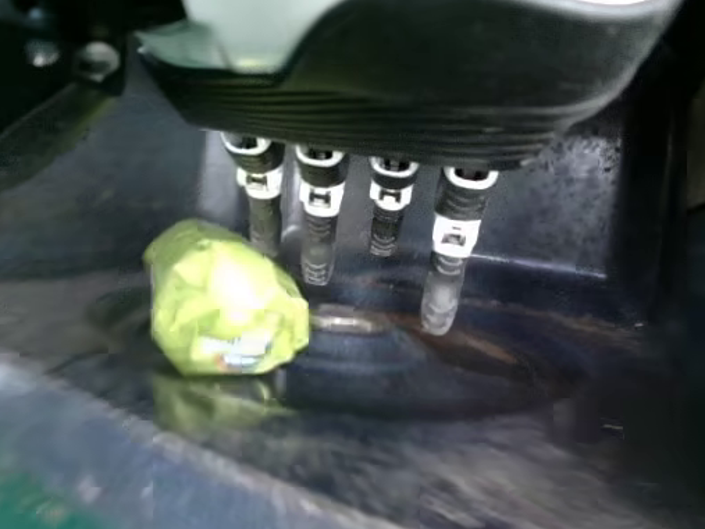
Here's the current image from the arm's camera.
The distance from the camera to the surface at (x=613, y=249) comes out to 12.5 in.
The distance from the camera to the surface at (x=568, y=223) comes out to 13.0 in.
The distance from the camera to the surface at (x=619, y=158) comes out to 12.3 in.
